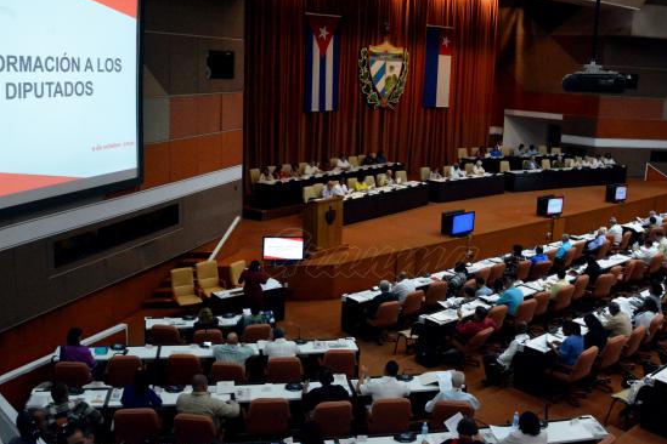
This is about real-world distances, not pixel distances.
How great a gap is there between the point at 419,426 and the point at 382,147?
13.5 m

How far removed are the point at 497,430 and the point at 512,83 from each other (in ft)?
66.9

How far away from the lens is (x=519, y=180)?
19286 millimetres

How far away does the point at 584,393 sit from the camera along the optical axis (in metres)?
8.56

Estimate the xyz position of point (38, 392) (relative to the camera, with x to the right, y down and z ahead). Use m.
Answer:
(-2.80, 1.62, 6.64)

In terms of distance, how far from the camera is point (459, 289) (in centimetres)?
1066

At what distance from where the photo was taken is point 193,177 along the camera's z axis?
11.8 m

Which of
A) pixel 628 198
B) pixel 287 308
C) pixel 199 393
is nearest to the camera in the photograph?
pixel 199 393

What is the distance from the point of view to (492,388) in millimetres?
8652

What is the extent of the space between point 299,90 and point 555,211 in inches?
278

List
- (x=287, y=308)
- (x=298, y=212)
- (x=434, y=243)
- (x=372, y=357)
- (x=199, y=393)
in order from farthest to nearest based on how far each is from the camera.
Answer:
(x=298, y=212), (x=434, y=243), (x=287, y=308), (x=372, y=357), (x=199, y=393)

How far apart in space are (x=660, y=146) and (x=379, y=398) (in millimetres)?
19671

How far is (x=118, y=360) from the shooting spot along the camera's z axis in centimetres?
737

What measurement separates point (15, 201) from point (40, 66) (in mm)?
1564

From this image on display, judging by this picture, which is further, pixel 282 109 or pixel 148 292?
pixel 282 109

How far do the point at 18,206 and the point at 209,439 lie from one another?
3605 millimetres

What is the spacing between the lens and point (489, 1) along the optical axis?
22088mm

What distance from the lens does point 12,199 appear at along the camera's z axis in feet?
25.2

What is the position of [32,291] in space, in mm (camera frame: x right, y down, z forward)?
(-3677, 850, 8519)

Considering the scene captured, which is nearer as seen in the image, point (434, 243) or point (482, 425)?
point (482, 425)

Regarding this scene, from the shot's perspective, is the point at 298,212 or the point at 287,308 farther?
the point at 298,212

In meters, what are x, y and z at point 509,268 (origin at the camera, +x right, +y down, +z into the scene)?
(3.08, 0.82, 11.78)

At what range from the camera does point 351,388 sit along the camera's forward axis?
721cm
